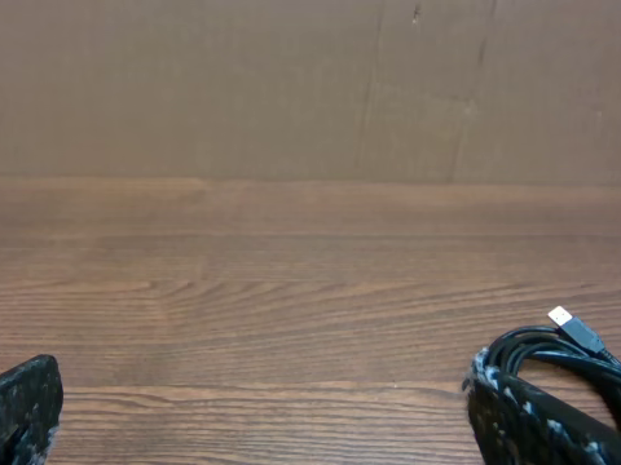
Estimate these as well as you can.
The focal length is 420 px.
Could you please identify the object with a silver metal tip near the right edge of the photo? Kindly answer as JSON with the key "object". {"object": "USB cable"}
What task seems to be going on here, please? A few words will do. Gripping or handling a cable
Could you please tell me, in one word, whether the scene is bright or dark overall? Bright
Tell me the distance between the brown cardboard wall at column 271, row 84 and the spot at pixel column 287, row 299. approximately 317 mm
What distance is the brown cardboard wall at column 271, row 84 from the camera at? approximately 563 mm
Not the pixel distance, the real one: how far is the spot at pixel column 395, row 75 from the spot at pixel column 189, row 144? approximately 299 mm
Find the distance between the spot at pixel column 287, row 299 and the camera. approximately 385 mm
